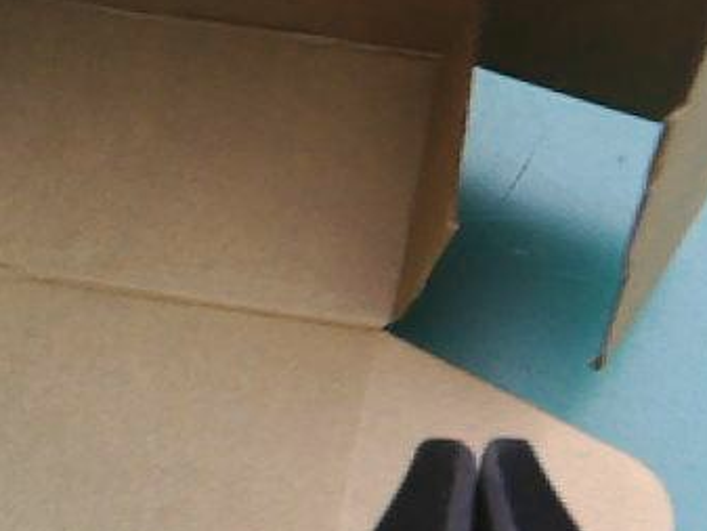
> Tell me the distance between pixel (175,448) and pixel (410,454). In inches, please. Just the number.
2.9
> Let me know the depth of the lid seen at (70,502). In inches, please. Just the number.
12.8
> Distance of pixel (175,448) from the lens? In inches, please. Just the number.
13.0
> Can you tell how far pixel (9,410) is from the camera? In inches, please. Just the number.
13.3
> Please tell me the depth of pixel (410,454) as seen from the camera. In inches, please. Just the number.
12.9
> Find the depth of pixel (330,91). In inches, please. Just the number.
15.2
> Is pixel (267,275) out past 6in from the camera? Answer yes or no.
yes
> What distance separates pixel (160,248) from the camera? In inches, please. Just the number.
14.2
